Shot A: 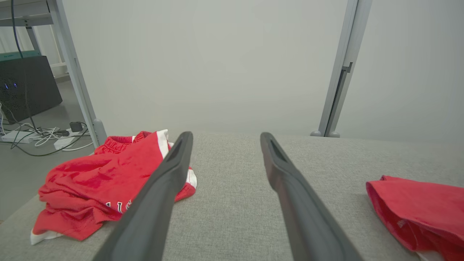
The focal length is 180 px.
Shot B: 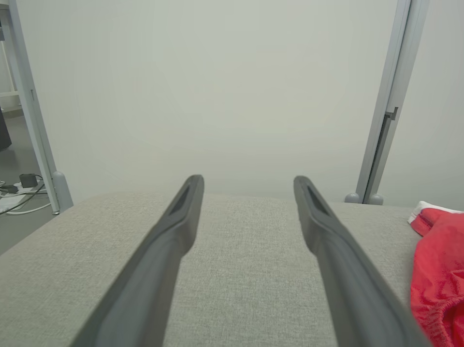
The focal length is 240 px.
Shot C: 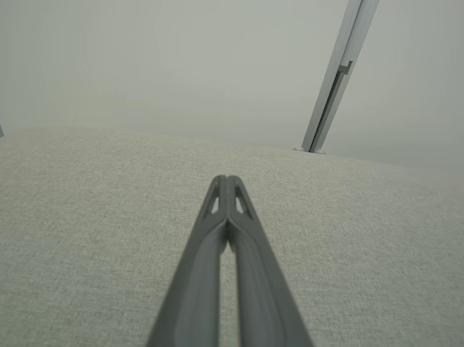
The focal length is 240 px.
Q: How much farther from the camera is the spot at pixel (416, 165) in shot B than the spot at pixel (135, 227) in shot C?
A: 389 millimetres.
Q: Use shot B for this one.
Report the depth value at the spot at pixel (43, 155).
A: Approximately 877 millimetres.
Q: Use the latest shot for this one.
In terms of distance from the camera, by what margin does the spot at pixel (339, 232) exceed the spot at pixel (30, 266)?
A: Approximately 66 millimetres.
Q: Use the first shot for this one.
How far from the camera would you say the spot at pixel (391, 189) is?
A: Approximately 206 millimetres.
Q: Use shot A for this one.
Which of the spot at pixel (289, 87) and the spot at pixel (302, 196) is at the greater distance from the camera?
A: The spot at pixel (289, 87).
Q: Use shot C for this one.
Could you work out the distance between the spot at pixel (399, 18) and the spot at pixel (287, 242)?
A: Approximately 636 millimetres.
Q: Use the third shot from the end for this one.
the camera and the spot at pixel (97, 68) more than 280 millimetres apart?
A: Yes.
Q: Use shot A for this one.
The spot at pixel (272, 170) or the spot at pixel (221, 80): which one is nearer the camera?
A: The spot at pixel (272, 170).
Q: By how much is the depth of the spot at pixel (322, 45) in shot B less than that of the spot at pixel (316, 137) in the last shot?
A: 175 millimetres.
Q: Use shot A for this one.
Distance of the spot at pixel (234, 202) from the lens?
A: Approximately 240 millimetres.
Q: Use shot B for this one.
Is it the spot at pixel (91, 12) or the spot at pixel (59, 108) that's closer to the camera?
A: The spot at pixel (91, 12).
